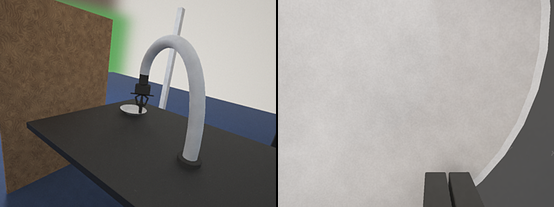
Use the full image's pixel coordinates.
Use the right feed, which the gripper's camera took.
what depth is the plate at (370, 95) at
0.110 meters
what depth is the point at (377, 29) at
0.102 meters
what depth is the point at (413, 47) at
0.105 meters
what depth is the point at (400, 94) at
0.110 meters
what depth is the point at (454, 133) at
0.105 meters
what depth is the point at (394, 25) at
0.102 meters
